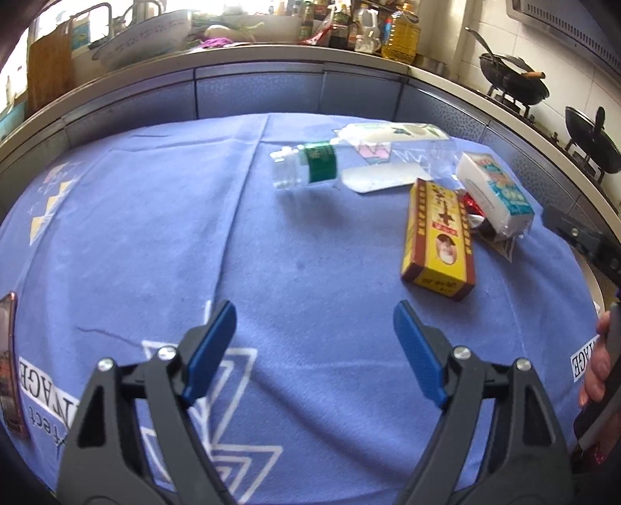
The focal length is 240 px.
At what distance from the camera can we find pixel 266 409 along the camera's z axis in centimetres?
11.3

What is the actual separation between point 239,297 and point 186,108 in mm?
570

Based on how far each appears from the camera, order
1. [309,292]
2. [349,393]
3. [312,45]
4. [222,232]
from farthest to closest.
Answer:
1. [312,45]
2. [222,232]
3. [309,292]
4. [349,393]

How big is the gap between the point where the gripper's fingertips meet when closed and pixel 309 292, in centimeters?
3.3

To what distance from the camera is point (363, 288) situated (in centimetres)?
17.0

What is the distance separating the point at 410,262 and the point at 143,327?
0.197 metres

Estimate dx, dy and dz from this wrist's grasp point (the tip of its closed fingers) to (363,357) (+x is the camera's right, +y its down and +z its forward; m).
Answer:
(0.031, 0.036, 0.008)

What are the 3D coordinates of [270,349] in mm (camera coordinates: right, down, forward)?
(-27, 63, 135)

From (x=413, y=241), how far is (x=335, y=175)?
0.299 ft

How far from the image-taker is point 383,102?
2.550ft

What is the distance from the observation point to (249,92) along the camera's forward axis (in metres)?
0.535

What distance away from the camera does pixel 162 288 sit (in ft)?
0.486

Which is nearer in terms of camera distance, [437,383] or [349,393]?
[437,383]

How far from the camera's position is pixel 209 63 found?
41.7 centimetres

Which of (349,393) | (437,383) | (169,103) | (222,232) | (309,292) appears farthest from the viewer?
(169,103)

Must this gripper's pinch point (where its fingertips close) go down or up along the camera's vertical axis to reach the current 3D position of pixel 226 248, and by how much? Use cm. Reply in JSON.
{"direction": "up", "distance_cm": 3.3}

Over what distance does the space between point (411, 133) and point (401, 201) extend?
0.242 ft

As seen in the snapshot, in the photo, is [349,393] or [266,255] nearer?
[349,393]

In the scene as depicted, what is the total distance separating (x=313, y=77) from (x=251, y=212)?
2.019 ft

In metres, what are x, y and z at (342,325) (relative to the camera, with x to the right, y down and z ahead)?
(0.019, 0.052, 0.151)

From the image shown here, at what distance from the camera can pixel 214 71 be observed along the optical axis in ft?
1.452

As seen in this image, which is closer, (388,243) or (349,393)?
(349,393)

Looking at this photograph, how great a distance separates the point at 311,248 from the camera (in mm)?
188

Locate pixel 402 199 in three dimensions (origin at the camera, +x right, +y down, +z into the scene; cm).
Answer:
(9.6, -5.1, 24.4)

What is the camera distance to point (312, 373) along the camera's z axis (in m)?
0.129

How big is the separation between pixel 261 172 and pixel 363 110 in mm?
711

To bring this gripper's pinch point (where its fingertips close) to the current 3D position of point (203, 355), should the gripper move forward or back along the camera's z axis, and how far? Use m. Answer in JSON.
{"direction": "back", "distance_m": 0.056}
